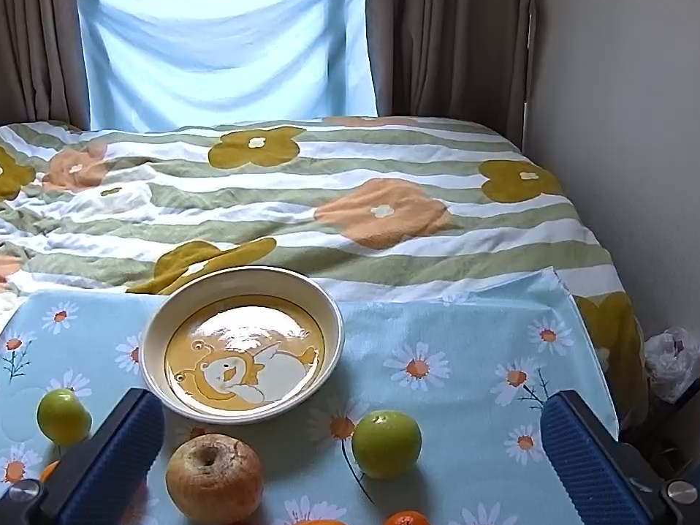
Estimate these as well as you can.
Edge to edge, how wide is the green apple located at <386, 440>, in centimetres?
5.1 cm
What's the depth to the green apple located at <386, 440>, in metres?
0.310 m
